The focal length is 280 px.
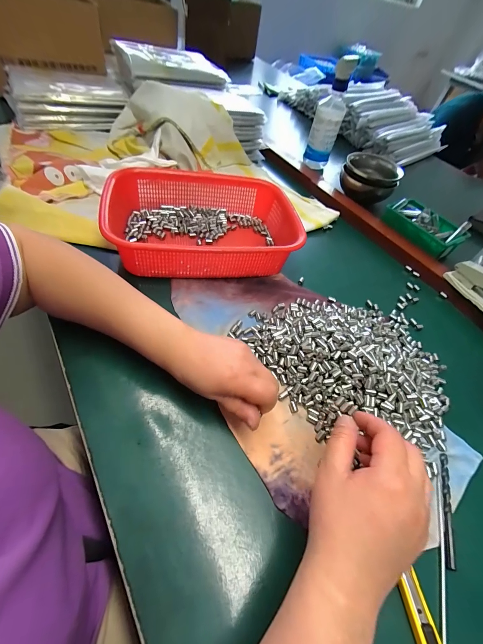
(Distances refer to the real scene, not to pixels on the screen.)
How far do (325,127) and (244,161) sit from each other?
207 millimetres

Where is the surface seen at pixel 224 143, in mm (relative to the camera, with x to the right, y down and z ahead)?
(-40, -417, 654)

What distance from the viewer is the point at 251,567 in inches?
8.93

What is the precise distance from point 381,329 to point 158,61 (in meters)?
0.894

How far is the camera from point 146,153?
0.536 m

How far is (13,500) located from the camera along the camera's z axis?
204 millimetres

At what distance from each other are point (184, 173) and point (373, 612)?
566 mm

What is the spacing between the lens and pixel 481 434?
467 millimetres

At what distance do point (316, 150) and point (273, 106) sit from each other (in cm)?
59.1

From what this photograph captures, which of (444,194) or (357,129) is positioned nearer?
(357,129)

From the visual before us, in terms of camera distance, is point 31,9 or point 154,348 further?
point 31,9

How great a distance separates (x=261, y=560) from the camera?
231 mm

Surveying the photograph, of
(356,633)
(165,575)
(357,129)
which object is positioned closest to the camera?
(356,633)

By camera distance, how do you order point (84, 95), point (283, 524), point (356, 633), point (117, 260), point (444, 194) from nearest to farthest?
point (356, 633) → point (283, 524) → point (117, 260) → point (84, 95) → point (444, 194)

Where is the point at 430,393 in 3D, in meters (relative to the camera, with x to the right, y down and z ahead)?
(0.239, 0.091, 0.353)

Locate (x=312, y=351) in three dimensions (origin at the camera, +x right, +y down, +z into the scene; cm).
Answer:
(8.5, 3.5, 33.7)

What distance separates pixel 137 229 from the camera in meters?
0.452

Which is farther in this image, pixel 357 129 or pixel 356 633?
pixel 357 129

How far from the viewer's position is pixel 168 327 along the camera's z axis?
282 mm

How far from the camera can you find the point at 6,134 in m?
0.618

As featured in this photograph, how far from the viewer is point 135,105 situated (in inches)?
24.63

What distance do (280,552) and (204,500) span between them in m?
0.076

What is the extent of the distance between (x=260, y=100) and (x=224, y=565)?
146.4 cm
